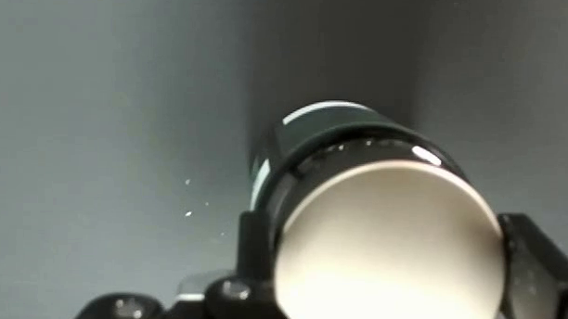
Q: Point (67, 293): more than 7 inches from the lens or not?
(1) Yes (2) No
A: 1
Q: Point (365, 33): more than 20 inches from the lens or not?
(1) No (2) Yes
A: 1
Q: Point (563, 67): more than 4.2 inches from the lens or not?
(1) No (2) Yes
A: 2
Q: Point (70, 248): more than 20 inches from the lens or not?
(1) Yes (2) No
A: 2
Q: Point (381, 231): more than 10 inches from the lens or not?
(1) Yes (2) No
A: 2
Q: Point (309, 169): more than 4.8 inches from the lens or not?
(1) Yes (2) No
A: 1
Q: the depth at point (399, 164)?
(1) 6.0 inches (2) 9.8 inches
A: 1
